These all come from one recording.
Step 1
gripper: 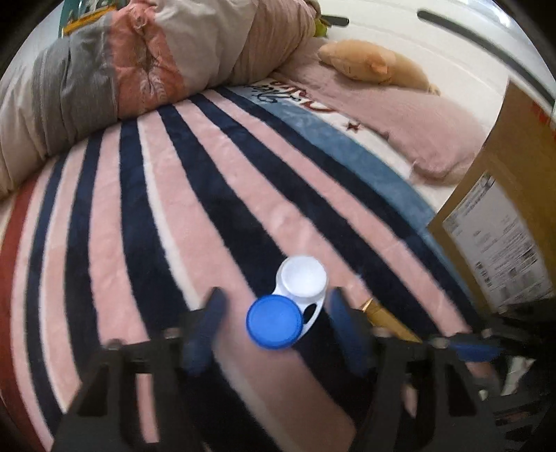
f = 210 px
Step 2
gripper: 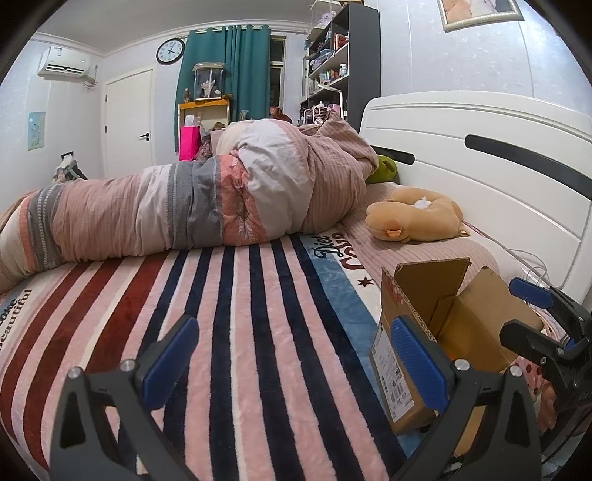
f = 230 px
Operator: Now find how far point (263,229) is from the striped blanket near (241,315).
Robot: Roughly 11.2 in.
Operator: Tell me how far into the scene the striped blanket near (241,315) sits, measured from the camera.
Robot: Roughly 16.2 in.
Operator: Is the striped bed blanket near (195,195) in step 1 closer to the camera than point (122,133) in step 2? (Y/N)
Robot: Y.
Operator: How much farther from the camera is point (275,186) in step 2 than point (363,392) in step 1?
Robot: 18.3 in.
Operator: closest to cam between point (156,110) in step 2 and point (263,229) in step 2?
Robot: Point (263,229) in step 2.
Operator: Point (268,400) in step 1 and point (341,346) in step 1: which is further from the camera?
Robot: Point (341,346) in step 1.
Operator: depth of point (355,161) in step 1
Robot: Roughly 9.2 in.
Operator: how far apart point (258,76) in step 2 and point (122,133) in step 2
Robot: Roughly 79.6 in.
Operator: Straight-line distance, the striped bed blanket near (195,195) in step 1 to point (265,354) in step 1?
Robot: Roughly 5.3 in.
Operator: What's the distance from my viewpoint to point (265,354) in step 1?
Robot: Roughly 4.1 in.
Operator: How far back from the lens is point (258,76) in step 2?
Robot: Roughly 85.6 in.
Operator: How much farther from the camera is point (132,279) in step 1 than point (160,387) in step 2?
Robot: 2.1 in.
